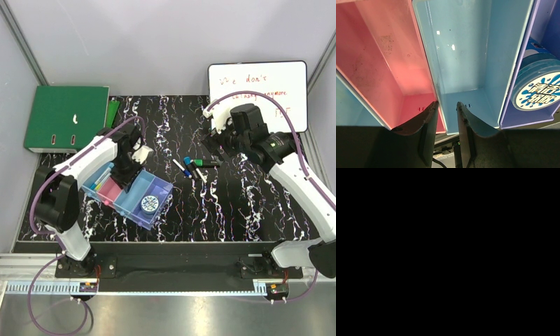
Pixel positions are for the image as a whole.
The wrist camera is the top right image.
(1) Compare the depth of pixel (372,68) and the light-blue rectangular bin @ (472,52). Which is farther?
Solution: The light-blue rectangular bin @ (472,52).
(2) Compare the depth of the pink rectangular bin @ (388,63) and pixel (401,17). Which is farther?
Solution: The pink rectangular bin @ (388,63).
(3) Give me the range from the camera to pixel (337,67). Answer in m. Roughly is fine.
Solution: 0.11 m.
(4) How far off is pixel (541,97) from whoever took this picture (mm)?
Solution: 152 mm.
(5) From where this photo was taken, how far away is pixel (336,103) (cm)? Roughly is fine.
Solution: 19 cm.
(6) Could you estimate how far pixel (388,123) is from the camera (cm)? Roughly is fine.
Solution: 18 cm.
